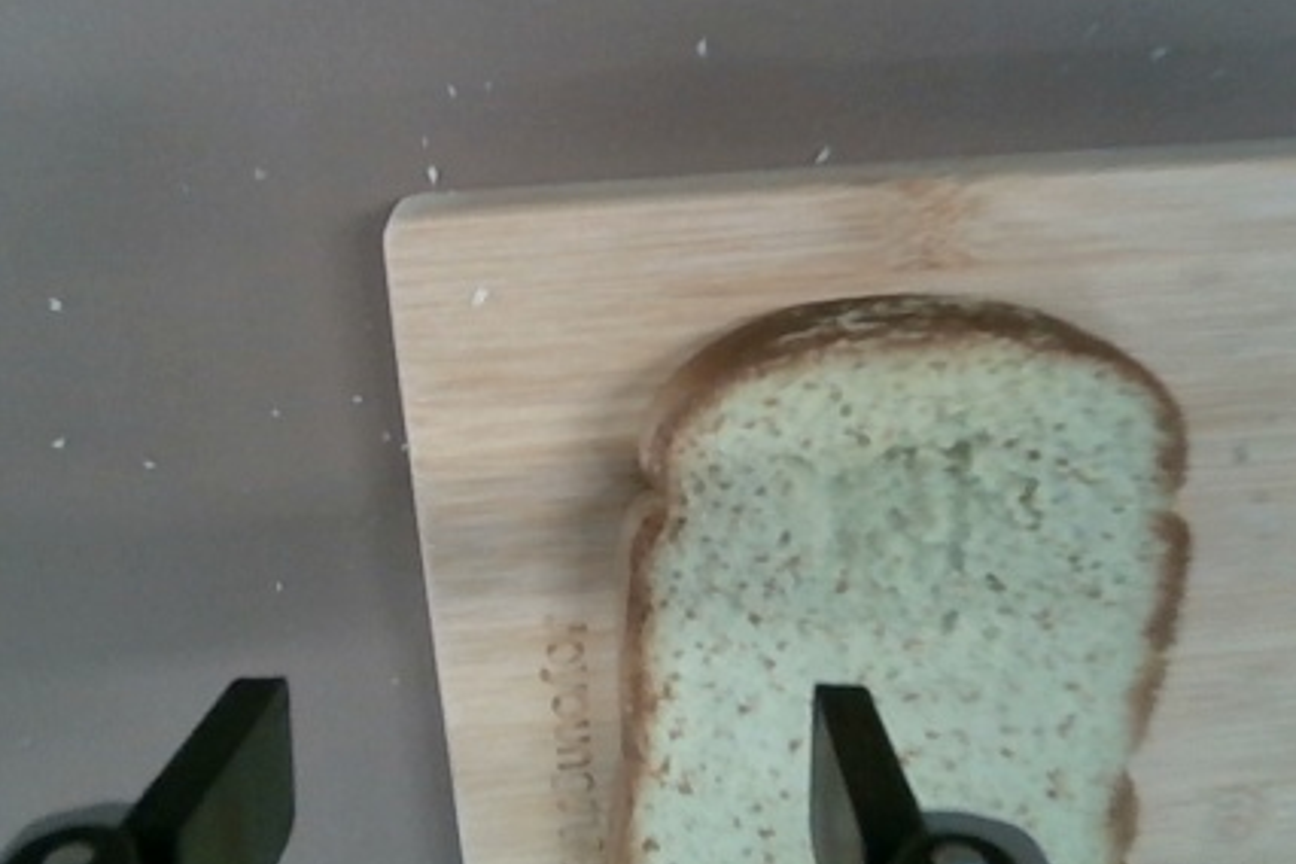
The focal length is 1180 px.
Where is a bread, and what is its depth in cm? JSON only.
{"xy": [911, 500], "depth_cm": 21.9}
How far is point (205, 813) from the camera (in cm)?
12.4
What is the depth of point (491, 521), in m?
0.228
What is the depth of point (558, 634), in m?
0.240
